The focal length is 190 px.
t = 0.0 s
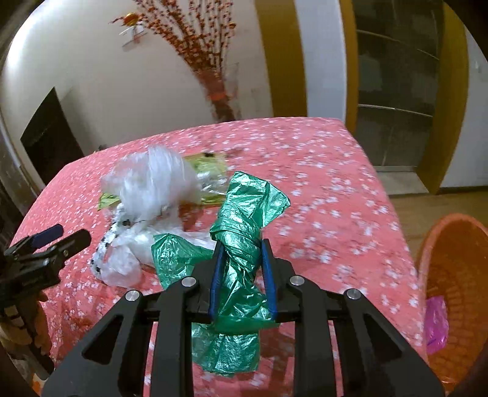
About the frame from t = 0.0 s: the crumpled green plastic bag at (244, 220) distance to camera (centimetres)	12
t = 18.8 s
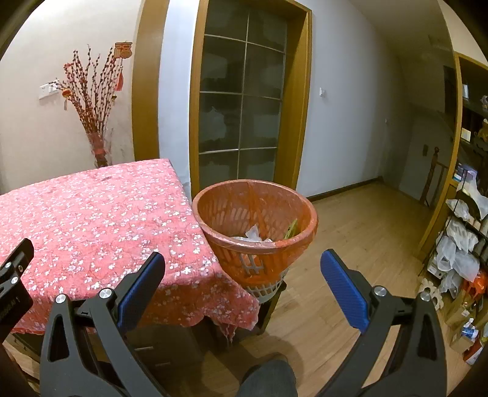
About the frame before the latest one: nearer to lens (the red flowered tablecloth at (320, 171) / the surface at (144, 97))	red flowered tablecloth at (320, 171)
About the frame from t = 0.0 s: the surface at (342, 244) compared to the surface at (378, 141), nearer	surface at (342, 244)
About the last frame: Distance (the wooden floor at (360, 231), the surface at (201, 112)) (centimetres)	183
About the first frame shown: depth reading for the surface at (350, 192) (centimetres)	21
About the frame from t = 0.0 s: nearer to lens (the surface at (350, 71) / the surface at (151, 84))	surface at (350, 71)
